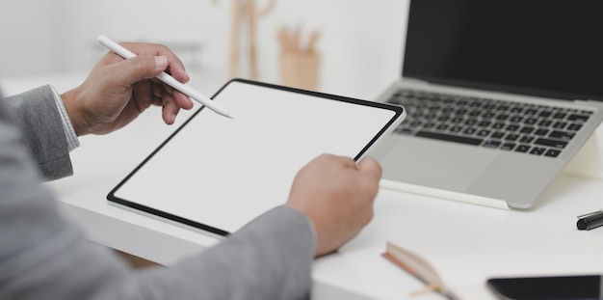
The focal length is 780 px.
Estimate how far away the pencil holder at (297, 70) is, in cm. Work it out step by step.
Endpoints: (300, 52), (300, 88)
Physical size: about 8.5 cm
Size in pixels = 88 - 52 = 36 px
Depth = focal length * physical size / size in pixels = 780 * 8.5 / 36 = 184.2 cm
